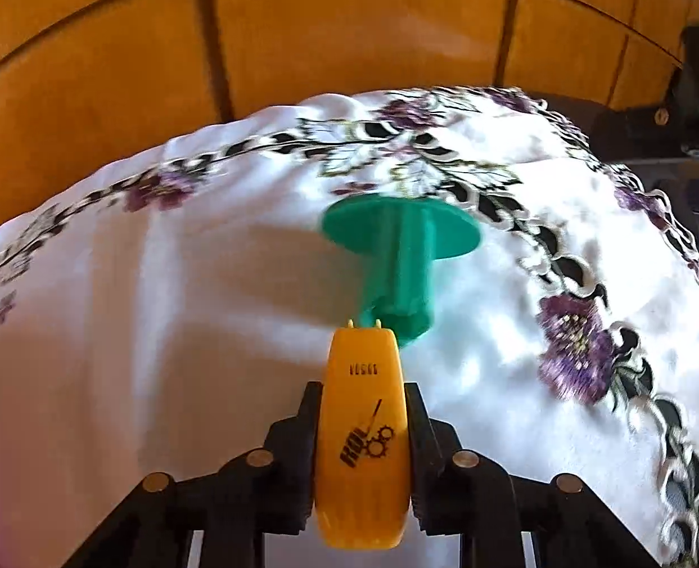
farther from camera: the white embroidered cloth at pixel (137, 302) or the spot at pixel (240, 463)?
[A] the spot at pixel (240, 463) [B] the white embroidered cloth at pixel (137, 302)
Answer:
B
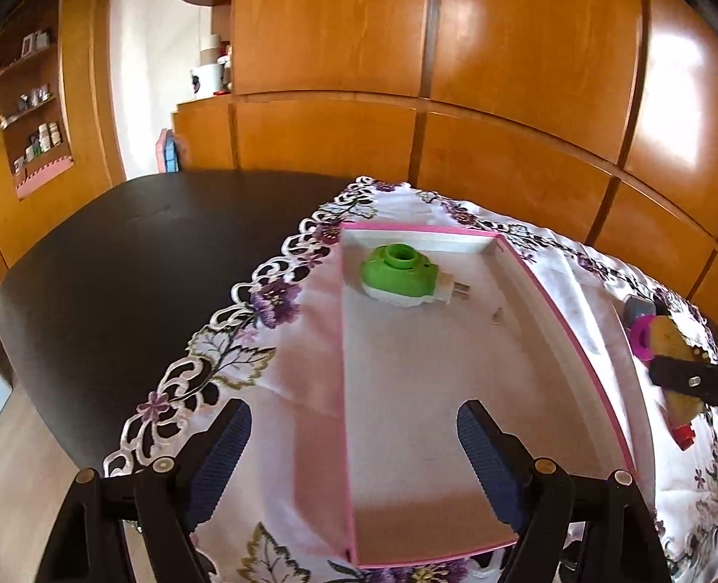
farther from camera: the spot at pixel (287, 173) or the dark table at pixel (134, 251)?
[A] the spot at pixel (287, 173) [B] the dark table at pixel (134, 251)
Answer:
A
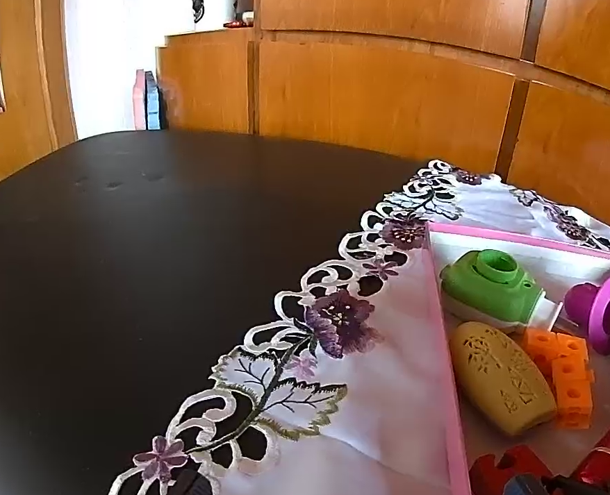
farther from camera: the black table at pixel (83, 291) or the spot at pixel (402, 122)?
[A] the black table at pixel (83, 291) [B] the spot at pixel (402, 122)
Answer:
B
